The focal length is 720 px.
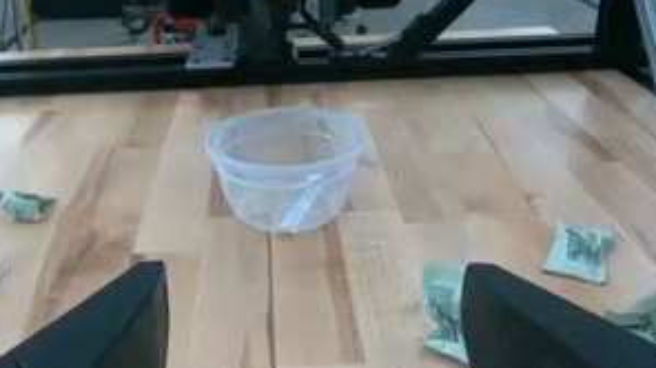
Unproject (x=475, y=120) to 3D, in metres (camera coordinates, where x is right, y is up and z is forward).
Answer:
(0.127, 0.056, 0.646)

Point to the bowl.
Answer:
(289, 167)

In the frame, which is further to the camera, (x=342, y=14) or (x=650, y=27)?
(x=650, y=27)

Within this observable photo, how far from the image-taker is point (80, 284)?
0.414m

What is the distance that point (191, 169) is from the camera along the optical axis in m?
0.553

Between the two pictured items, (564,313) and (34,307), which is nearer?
(564,313)

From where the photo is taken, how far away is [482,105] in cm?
68.1

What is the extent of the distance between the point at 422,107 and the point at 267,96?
15.1 centimetres

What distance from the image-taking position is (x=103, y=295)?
0.294ft

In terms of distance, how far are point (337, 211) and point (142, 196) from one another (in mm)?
143

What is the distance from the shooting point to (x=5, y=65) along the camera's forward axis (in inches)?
29.04

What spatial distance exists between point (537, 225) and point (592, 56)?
344 millimetres

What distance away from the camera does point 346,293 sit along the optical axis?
1.356 ft

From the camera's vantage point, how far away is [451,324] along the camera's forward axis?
39.0 centimetres

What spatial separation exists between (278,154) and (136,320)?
0.460 meters

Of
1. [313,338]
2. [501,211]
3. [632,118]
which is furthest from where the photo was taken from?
[632,118]

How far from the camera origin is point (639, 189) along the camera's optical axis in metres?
0.534

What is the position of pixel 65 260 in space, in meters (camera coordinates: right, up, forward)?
(-0.165, -0.048, 0.435)
